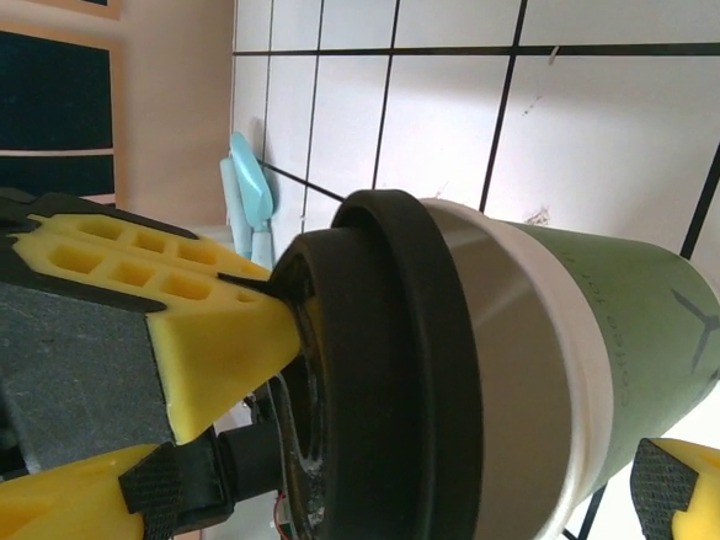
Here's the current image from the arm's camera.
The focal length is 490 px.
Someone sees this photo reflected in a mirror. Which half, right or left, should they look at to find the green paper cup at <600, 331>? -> left
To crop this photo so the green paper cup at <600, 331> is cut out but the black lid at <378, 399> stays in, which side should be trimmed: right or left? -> right
